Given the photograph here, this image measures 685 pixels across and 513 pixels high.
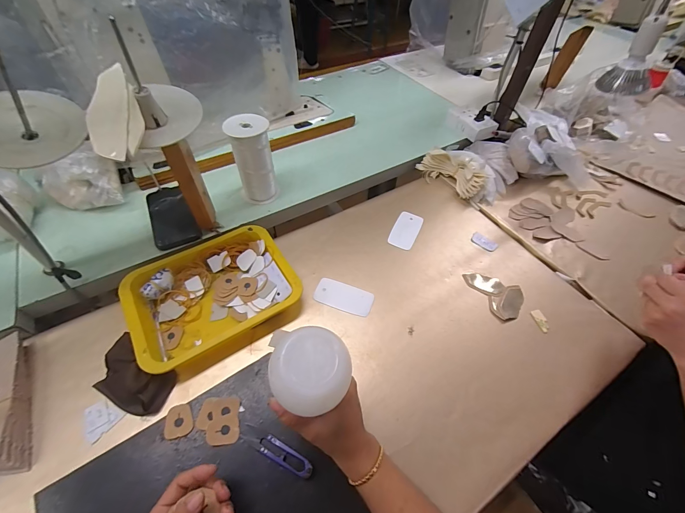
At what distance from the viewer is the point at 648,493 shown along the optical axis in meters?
0.453

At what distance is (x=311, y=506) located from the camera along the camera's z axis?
354 mm

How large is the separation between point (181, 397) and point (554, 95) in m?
1.166

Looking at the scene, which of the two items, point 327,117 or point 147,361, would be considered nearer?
point 147,361

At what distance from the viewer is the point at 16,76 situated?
50.4cm

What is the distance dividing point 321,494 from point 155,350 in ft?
0.978

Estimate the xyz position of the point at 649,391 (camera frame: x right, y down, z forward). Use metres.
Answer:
(0.482, 0.212, 0.480)

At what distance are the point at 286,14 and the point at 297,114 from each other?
0.213 m

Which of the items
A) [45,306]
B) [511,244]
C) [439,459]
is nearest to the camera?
[439,459]

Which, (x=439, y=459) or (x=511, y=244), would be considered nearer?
(x=439, y=459)

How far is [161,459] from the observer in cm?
37.6

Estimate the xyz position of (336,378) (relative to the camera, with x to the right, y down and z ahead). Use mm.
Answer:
(-5, 101, 252)

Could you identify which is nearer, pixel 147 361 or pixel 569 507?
pixel 147 361

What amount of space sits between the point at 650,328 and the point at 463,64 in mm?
969

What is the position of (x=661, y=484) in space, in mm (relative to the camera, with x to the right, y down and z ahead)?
(466, 333, 447)

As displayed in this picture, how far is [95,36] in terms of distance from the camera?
495mm

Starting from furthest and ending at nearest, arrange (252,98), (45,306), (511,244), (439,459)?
1. (252,98)
2. (511,244)
3. (45,306)
4. (439,459)

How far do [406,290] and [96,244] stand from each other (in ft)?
1.922

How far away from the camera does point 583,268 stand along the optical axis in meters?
0.600

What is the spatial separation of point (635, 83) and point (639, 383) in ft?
1.842

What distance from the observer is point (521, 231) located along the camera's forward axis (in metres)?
0.657

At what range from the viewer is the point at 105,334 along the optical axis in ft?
1.565

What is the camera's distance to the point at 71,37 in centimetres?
50.9
